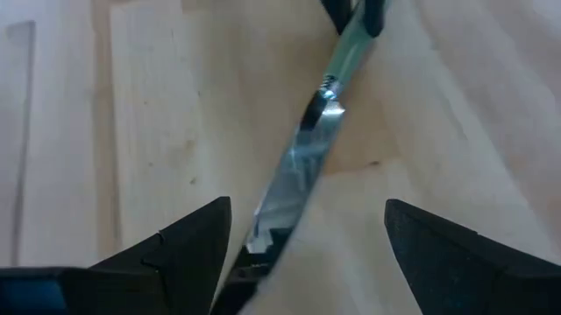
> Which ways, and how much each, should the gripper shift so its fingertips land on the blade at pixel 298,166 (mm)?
3mm left; 7mm up; 29mm forward
